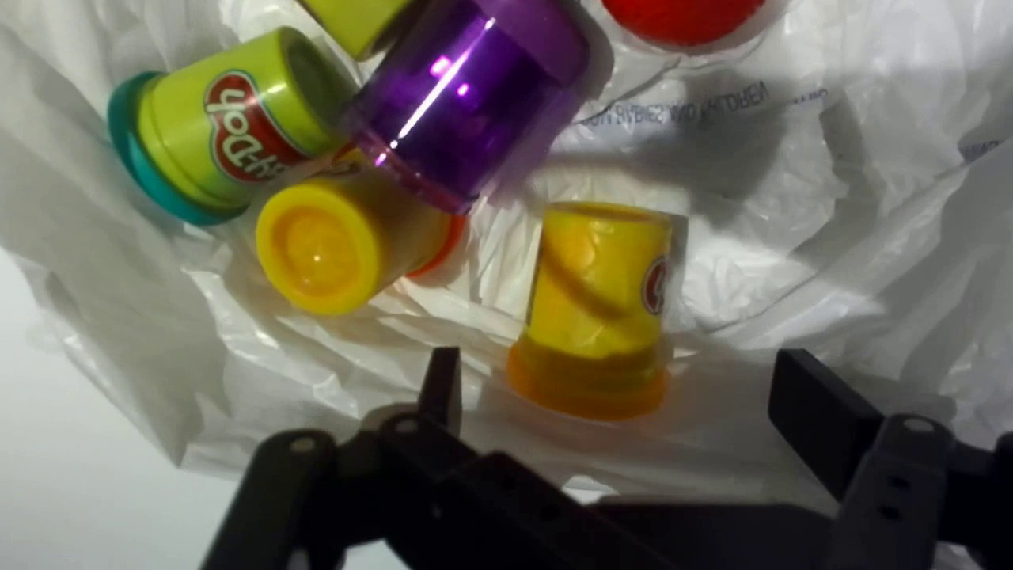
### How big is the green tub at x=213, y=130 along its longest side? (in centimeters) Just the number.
6.4

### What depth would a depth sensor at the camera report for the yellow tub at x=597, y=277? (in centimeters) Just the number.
15.7

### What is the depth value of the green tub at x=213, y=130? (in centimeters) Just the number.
16.1

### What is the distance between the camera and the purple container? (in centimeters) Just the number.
14.3

